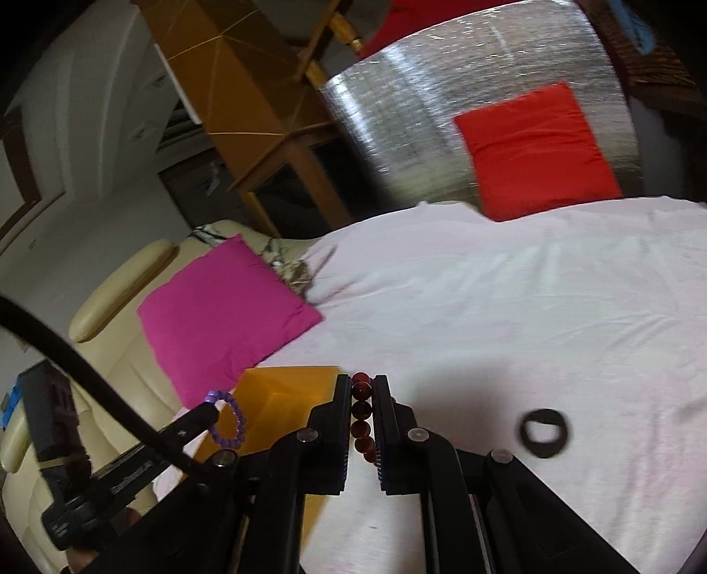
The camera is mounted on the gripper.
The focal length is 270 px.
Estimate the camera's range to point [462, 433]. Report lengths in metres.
0.213 m.

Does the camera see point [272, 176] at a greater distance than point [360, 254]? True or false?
True.

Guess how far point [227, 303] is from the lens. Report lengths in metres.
0.556 m.

